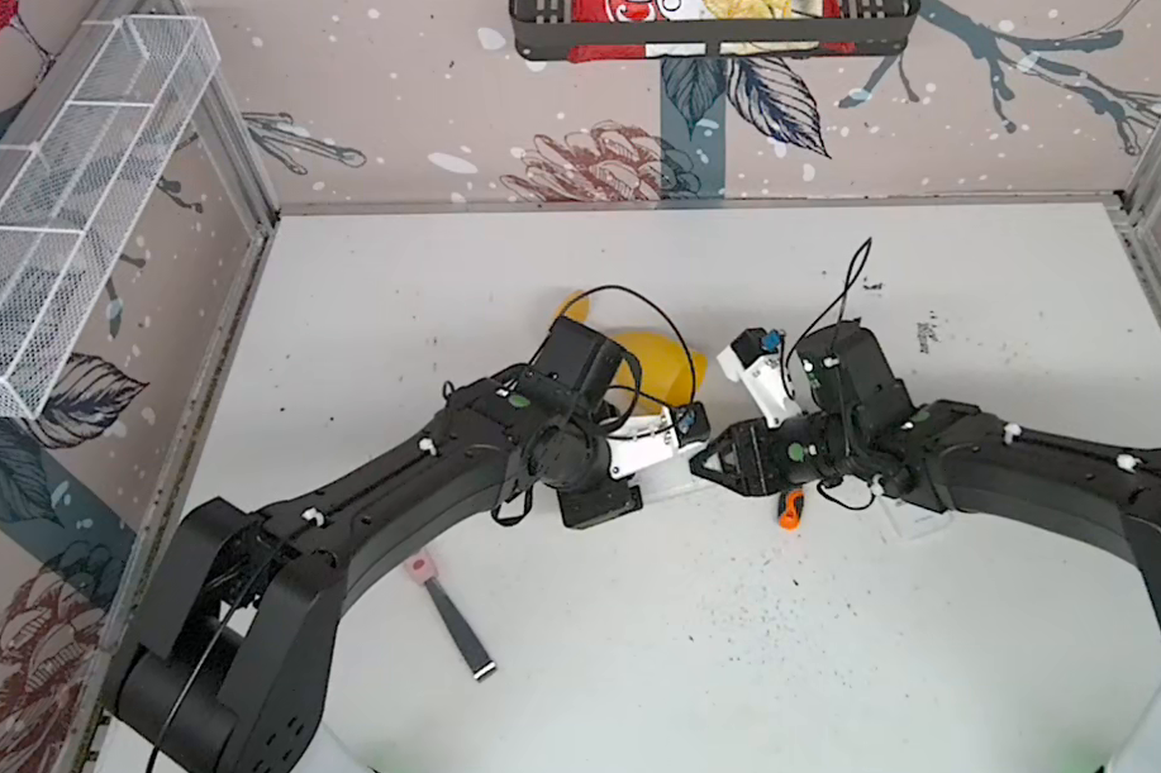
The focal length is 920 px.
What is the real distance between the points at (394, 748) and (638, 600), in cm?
25.0
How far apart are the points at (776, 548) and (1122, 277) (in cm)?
59.7
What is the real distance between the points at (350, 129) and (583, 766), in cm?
80.4
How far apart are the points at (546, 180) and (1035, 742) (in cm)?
85.4
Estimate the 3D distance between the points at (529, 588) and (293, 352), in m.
0.418
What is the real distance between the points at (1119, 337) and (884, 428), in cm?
52.0
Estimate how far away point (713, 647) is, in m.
0.867
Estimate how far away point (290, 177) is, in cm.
124.1
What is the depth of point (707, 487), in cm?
86.9
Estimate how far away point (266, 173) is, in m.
1.239
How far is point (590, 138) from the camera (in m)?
1.208
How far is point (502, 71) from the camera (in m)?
1.132
